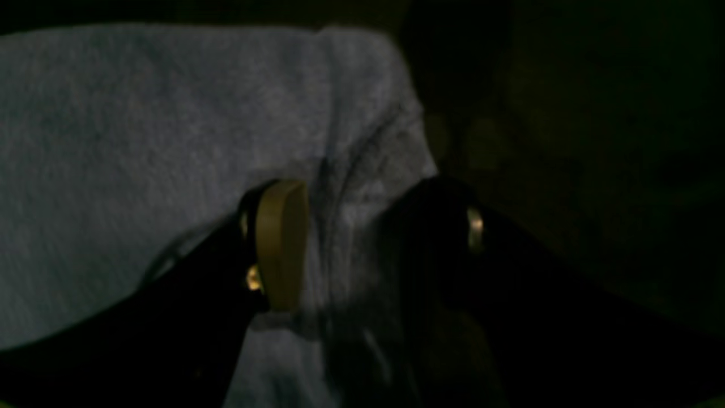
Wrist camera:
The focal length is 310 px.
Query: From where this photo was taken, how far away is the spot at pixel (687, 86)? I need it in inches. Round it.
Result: About 5 in
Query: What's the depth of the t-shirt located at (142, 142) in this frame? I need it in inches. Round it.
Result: About 5 in
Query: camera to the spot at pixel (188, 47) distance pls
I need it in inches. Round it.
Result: About 5 in
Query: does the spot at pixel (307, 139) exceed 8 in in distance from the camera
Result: No
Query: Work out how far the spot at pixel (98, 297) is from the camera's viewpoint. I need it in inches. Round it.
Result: About 5 in
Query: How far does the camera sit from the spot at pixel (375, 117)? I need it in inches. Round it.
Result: About 4 in
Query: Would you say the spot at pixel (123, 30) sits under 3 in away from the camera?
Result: No
